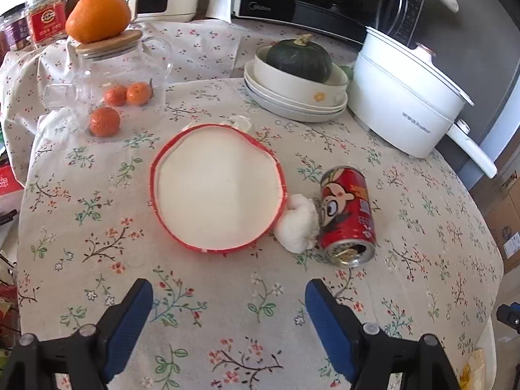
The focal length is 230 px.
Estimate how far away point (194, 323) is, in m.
0.163
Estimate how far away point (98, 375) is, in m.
0.050
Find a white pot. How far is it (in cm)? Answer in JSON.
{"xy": [399, 95], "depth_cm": 24.5}
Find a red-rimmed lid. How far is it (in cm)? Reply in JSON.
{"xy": [218, 189], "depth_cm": 20.1}
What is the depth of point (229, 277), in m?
0.185
